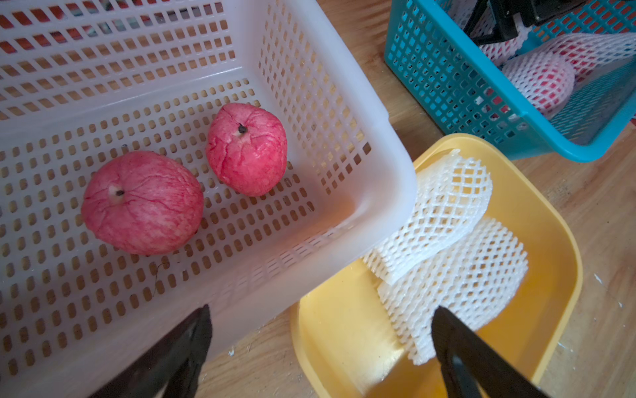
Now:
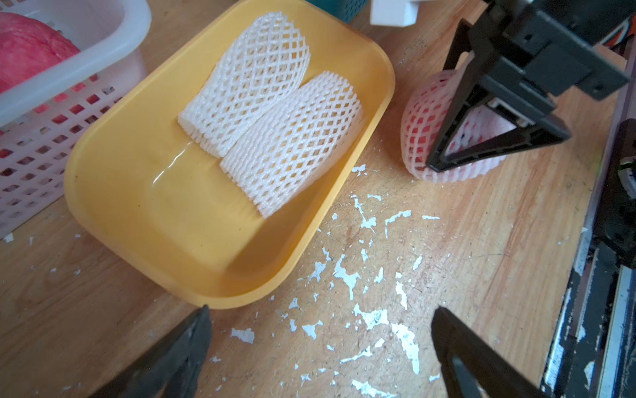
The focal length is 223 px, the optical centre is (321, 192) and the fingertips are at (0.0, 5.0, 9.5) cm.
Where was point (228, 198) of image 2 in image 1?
[374, 316]
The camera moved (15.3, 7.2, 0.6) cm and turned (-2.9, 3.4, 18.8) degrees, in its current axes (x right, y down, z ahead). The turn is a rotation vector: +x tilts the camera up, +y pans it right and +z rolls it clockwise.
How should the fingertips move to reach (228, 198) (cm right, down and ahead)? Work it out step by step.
Same point in image 1: (374, 316)
Lens distortion: small
Without the rotation = (374, 316) rotated by (2.9, -3.4, -18.8) degrees = (393, 280)
Parallax in x = 393 - 228 = 165 px
Pixels from centre = 393 - 321 = 72 px
Depth = (focal length × move right - pixels from centre × move ahead) / parallax = (223 × 15.3 - 72 × 0.6) / 165 = (3411.9 - 43.2) / 165 = 3368.7 / 165 = 20.4 cm
Right of the camera = (x - centre x) × depth / focal length = (228 - 321) × 20.4 / 223 = -8.5 cm
Down from the camera = (y - centre y) × depth / focal length = (198 - 192) × 20.4 / 223 = 0.5 cm
From the fingertips = (right, down, depth) - fingertips = (-8.5, 0.5, 20.4) - (0.0, 5.0, 9.5) = (-8.5, -4.5, 10.9) cm
If I closed now, would that point be between the fingertips? no
